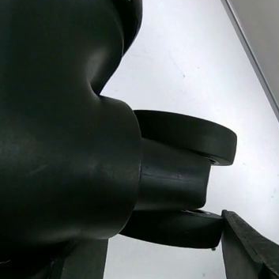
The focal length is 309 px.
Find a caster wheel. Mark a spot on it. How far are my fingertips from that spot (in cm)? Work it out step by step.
Where the fingertips would meet: pixel (166, 214), depth ≈ 14.9 cm
Caster wheel: pixel (187, 139), depth ≈ 12.5 cm
Ahead = object depth − fingertip depth = 12.5 − 14.9 = -2.4 cm
Right of the fingertips ≈ 0.9 cm
Down from the fingertips ≈ -3.3 cm
Straight-line distance = √(ahead² + right² + down²) = √((-2.4)² + 0.9² + (-3.3)²) = 4.2 cm
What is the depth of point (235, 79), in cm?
52.8
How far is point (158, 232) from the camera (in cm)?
12.6
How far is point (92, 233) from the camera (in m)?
0.10
